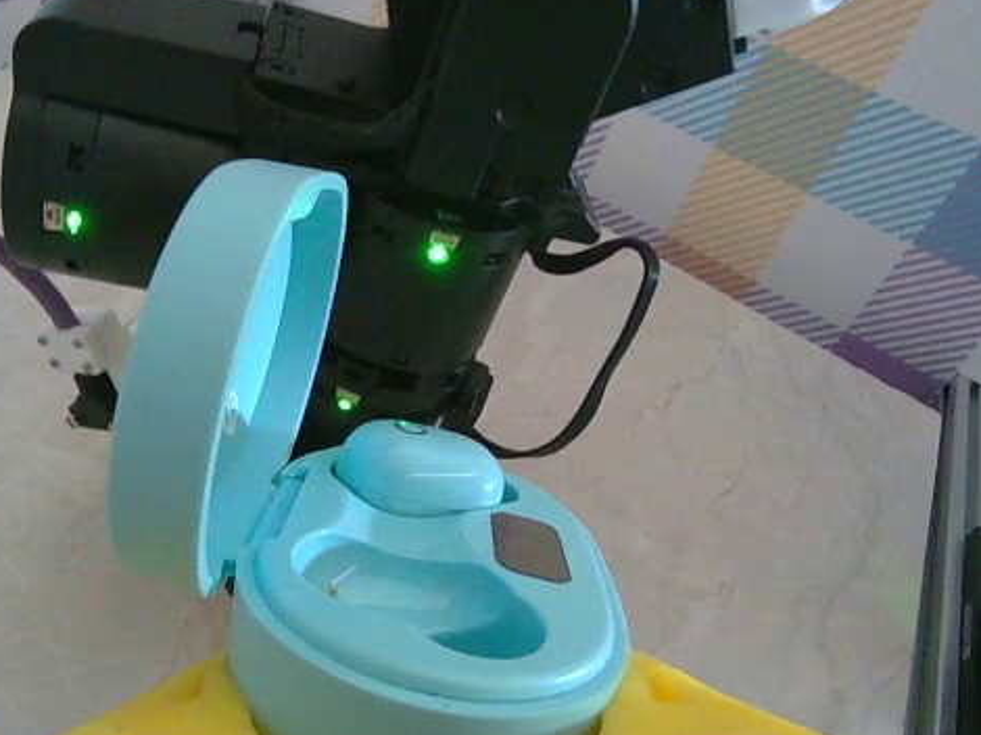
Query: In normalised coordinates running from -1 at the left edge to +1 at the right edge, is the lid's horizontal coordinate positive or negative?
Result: negative
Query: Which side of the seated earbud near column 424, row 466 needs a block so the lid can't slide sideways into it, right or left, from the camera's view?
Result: left
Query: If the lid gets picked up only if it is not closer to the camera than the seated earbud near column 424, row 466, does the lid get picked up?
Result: no
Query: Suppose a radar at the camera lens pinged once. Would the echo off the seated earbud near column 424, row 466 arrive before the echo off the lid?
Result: no
